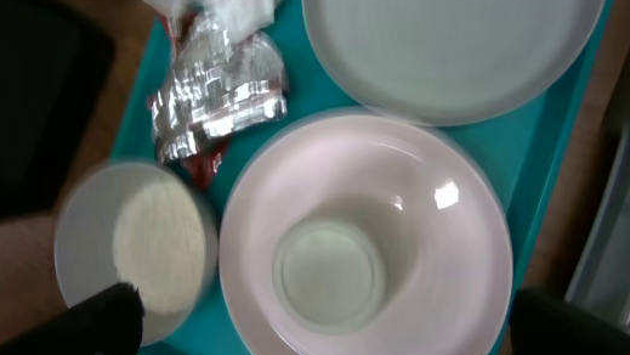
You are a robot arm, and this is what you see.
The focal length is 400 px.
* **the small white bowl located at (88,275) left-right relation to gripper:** left
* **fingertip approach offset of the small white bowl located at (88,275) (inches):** 6
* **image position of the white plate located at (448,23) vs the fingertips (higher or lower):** higher
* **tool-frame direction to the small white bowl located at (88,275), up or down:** down
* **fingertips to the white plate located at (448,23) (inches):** 9
